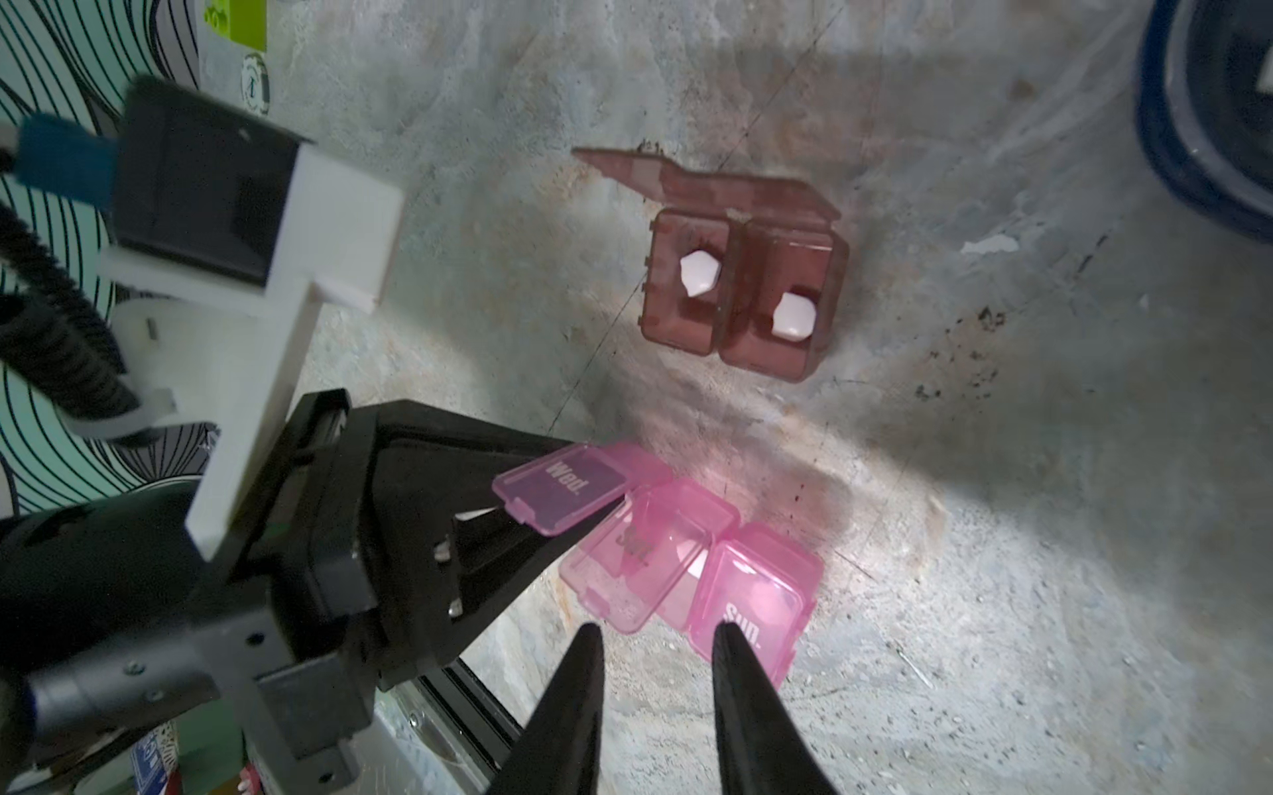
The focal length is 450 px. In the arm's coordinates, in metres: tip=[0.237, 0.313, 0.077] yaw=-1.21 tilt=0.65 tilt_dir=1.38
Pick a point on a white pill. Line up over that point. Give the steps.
White pill: pixel (700, 269)
Spot straight below the gripper: (733, 555)
Offset right in the image ≈ -0.022 m
Offset up in the image ≈ 0.081 m
Image right, in the arm's axes = (cos(yaw), sin(yaw)) = (cos(-1.21), sin(-1.21)) = (0.353, -0.936)
Image up, in the arm's axes = (-sin(yaw), cos(yaw)) = (0.936, 0.353)
Move = offset right * image right + offset up * image up = -0.022 * (0.353, -0.936) + 0.081 * (0.936, 0.353) = (0.068, 0.049) m
Target = tip + move = (0.237, 0.313) + (0.068, 0.049) = (0.305, 0.362) m
Length of the move = sqrt(0.068^2 + 0.049^2) = 0.084 m
Lined up already (within 0.02 m)? 0.084 >= 0.02, so no
